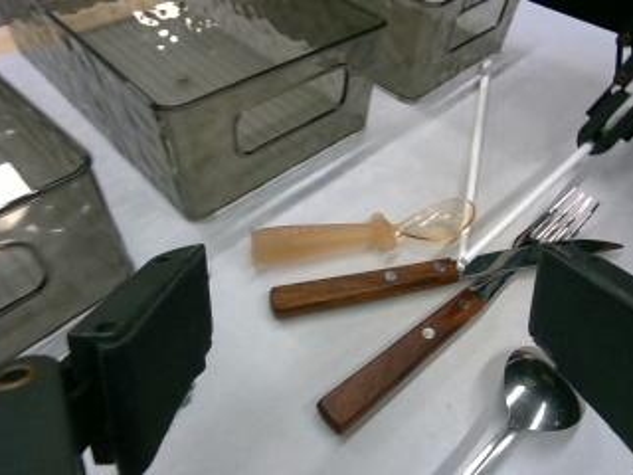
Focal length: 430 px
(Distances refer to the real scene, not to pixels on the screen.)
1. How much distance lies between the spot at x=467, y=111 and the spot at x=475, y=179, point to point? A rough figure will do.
~0.08 metres
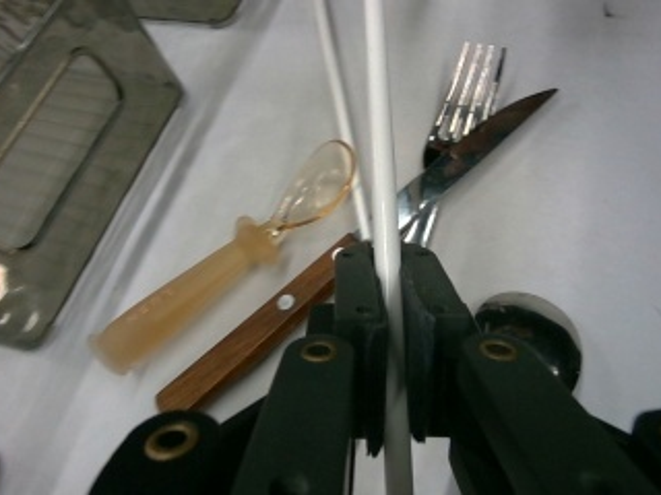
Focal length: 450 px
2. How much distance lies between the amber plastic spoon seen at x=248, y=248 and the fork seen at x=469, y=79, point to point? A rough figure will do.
~0.13 metres
